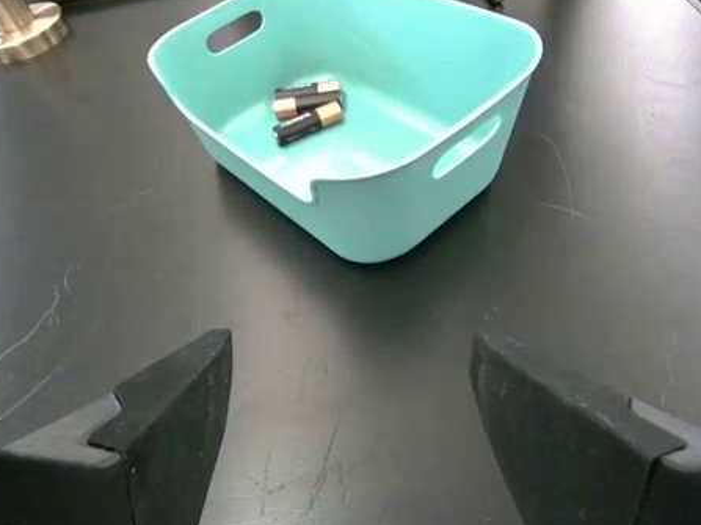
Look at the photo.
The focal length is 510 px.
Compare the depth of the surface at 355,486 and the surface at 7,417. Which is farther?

The surface at 7,417

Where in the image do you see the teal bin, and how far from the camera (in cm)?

350,113, 41.2cm

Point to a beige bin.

Beige bin not found

